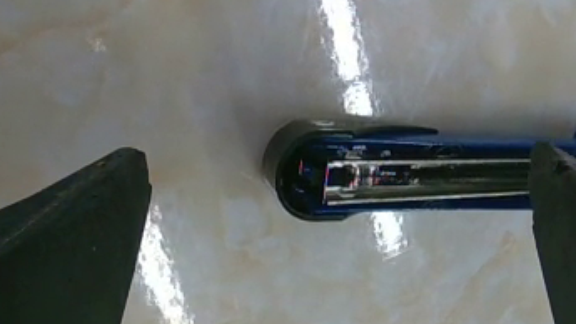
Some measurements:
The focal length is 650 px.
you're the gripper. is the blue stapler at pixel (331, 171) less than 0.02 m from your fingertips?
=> Nope
